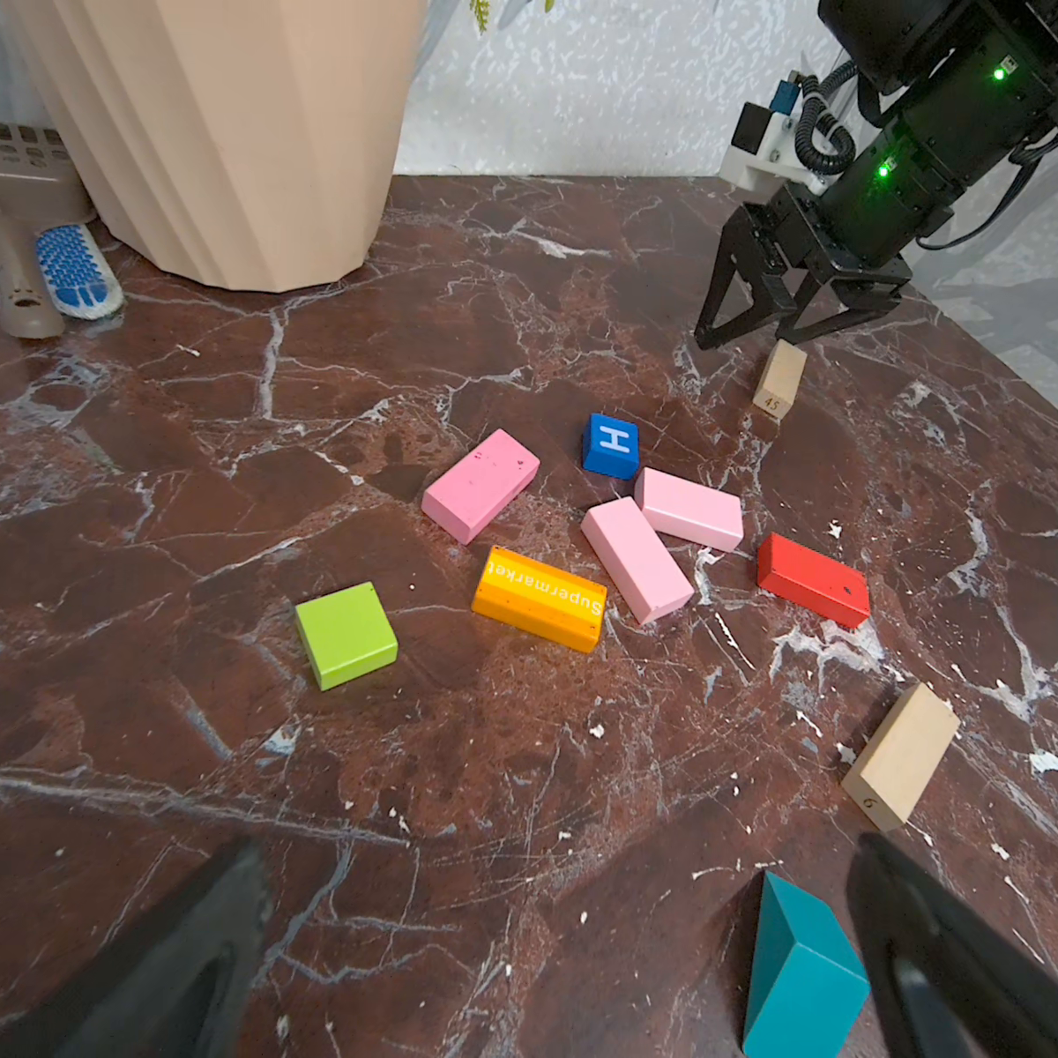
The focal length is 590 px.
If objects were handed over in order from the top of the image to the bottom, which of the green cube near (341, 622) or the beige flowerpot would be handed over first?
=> the beige flowerpot
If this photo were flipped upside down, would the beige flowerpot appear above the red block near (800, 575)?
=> no
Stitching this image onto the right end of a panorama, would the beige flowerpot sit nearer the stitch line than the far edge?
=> yes
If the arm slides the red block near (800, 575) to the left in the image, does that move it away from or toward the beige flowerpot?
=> toward
